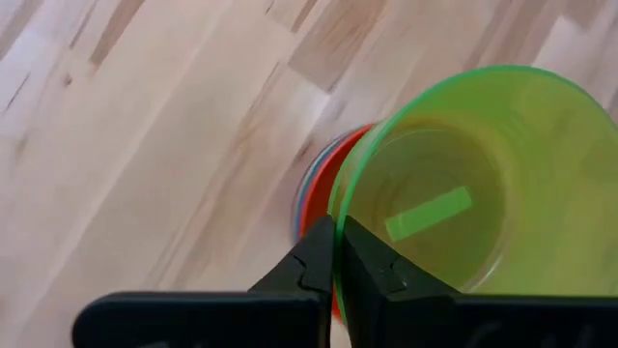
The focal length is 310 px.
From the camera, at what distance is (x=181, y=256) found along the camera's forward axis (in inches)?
8.27

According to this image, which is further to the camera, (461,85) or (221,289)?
(221,289)

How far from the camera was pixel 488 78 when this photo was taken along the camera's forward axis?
11.4cm

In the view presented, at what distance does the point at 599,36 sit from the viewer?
0.27 meters

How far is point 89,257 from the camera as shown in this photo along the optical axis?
198 mm

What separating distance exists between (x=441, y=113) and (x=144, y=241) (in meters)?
0.19

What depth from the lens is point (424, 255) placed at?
0.14 meters

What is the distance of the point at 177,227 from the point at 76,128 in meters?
0.09

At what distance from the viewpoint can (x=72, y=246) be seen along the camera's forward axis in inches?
7.72

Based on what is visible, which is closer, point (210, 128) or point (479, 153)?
point (479, 153)

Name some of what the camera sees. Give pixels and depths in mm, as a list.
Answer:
- green bowl [463, 184]: 141 mm

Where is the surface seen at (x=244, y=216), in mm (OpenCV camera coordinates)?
(-46, 27, 217)

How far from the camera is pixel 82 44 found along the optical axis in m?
0.19

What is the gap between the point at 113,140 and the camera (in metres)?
0.20

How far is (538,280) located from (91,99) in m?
0.26

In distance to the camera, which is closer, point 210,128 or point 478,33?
point 210,128

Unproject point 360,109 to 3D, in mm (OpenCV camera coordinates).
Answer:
(37, -50, 231)

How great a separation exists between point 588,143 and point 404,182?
73 mm
